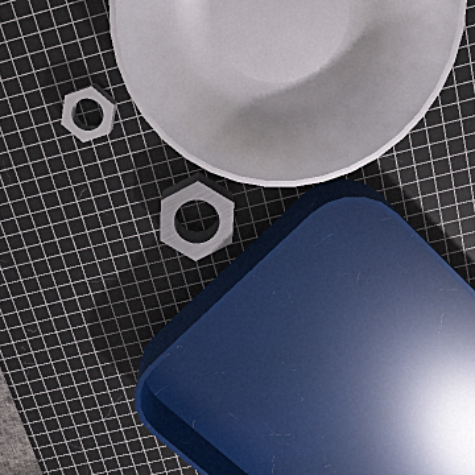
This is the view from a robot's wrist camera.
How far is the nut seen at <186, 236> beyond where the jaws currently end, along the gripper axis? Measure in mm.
284 mm
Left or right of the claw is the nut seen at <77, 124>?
left
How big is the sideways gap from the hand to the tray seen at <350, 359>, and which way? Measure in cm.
right by 9.0 cm
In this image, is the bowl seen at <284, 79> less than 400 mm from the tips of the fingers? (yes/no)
yes
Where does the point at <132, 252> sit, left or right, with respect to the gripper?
left
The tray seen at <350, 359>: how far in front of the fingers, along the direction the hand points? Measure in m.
0.294 m
